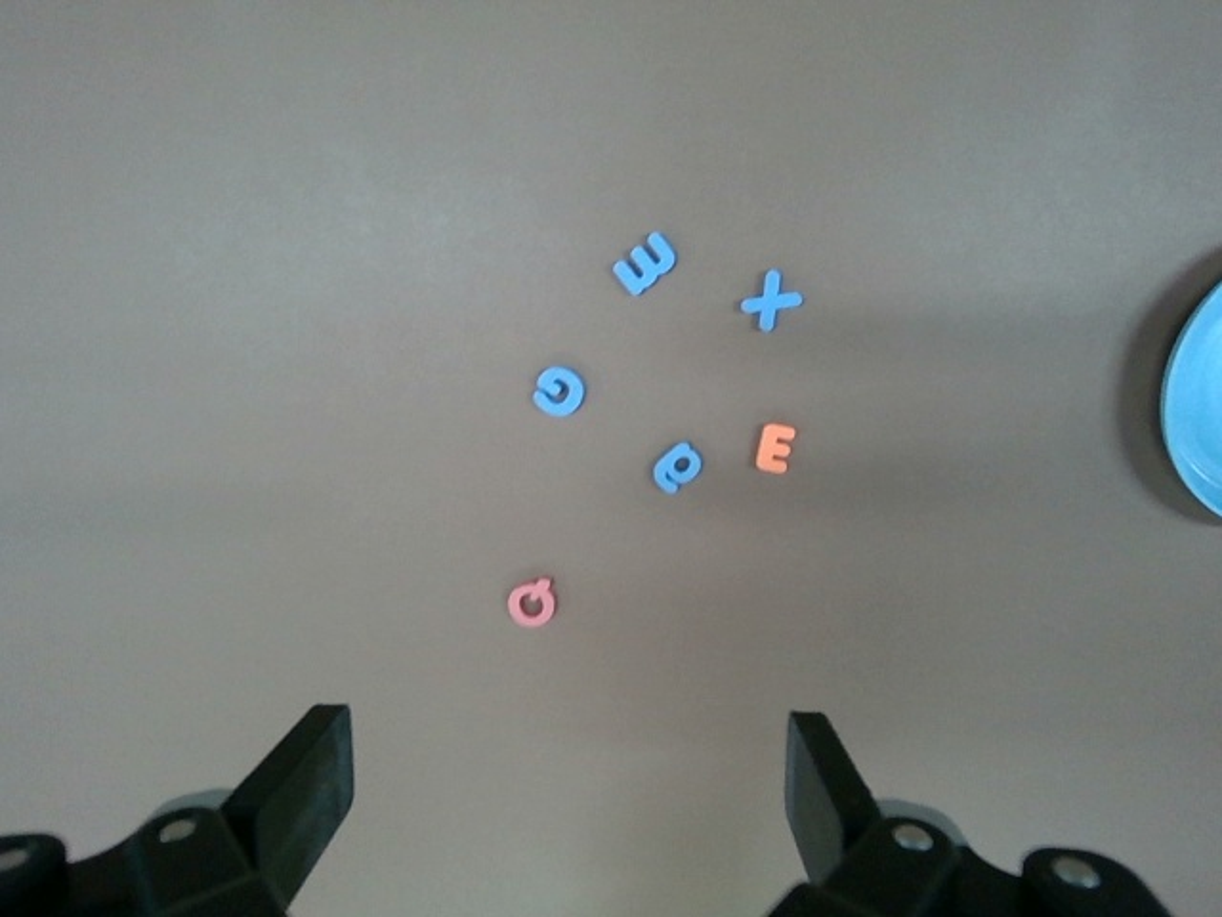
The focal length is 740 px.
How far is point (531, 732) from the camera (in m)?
0.560
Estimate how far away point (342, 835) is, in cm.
58.7
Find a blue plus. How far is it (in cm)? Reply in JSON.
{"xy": [770, 300], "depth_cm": 47.5}
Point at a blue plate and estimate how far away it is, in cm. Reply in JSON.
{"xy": [1194, 367], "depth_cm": 47.6}
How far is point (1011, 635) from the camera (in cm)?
53.3
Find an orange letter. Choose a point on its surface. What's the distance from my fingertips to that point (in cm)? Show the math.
Where the fingertips would meet: pixel (570, 746), depth ≈ 16.4 cm
Orange letter: pixel (774, 440), depth ≈ 49.5 cm
Forward = object depth − fingertip depth = 49.5 − 16.4 = 33.1 cm
Right of the fingertips ≈ 11.5 cm
Down from the fingertips ≈ -8.0 cm
Distance = √(forward² + right² + down²) = √(33.1² + 11.5² + (-8.0)²) = 35.9 cm
